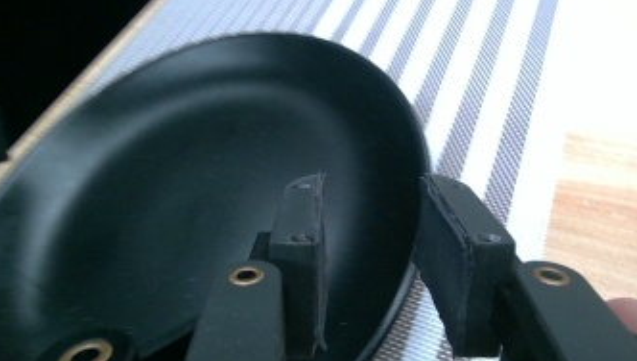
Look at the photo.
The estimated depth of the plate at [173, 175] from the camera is 9 inches.
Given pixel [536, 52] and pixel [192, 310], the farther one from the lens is pixel [536, 52].
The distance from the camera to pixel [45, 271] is 8 inches.
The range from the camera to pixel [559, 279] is 3 inches.
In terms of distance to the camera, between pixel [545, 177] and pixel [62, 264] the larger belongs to pixel [62, 264].
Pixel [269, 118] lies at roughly 9 inches from the camera.
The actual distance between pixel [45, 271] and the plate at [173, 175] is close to 3 inches.
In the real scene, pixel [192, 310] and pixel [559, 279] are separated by 6 inches, point to point.
